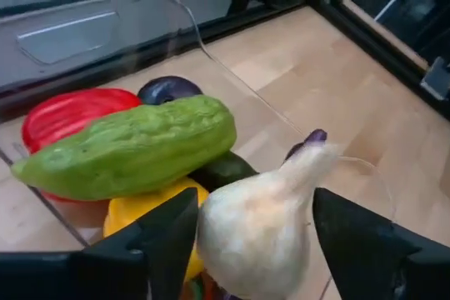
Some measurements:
<question>Tell me the actual length of the long green gourd. (Unit: centimeters) Number only.</question>
<answer>11.9</answer>
<question>How wide is the long green gourd, for grasping purposes? (Unit: centimeters) Number only.</question>
<answer>4.3</answer>
<question>Which is closer to where the photo was taken from, the long green gourd or the red pepper?</question>
<answer>long green gourd</answer>
